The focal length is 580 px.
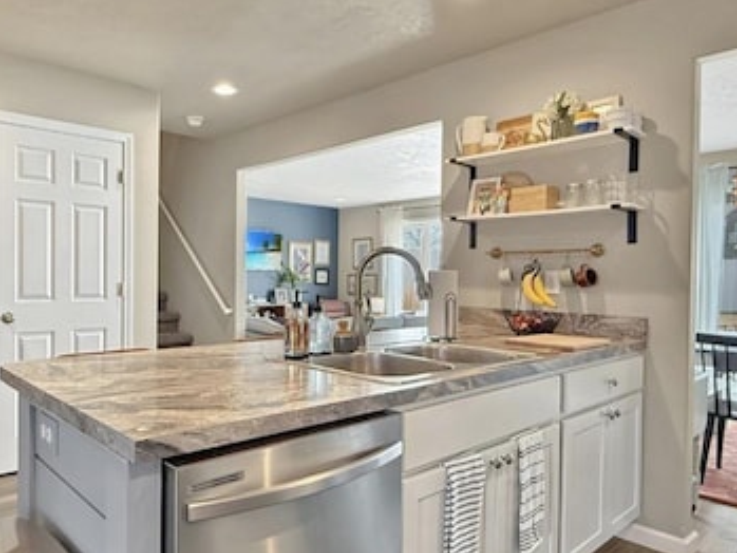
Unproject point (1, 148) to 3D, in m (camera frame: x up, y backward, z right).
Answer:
(0.73, -3.01, -2.11)

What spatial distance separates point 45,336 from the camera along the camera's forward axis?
3.23 metres

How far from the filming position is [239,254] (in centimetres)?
510

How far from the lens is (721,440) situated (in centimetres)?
386

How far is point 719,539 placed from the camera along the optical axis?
2917 mm

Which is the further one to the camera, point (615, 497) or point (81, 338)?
point (81, 338)

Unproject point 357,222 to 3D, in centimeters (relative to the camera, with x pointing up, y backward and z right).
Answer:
(99, -1057, -28)

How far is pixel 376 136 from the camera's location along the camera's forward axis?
3957 mm

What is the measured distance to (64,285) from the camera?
332 cm

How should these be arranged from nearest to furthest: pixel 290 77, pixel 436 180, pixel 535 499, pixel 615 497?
pixel 535 499 → pixel 615 497 → pixel 290 77 → pixel 436 180

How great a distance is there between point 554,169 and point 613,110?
1.53ft

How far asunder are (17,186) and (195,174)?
101 inches

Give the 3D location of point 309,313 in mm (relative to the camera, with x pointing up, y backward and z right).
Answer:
(-131, -2070, -229)

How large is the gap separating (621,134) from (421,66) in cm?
131

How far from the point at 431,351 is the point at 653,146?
1.39m

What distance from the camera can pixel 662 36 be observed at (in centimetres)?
277

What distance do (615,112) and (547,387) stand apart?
1301 millimetres

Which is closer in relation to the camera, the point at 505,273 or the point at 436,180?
the point at 505,273

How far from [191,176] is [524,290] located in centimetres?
379

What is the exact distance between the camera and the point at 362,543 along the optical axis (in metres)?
1.35

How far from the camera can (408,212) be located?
10033 mm

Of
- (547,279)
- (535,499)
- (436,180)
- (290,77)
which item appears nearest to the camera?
(535,499)

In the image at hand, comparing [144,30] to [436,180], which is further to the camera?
[436,180]
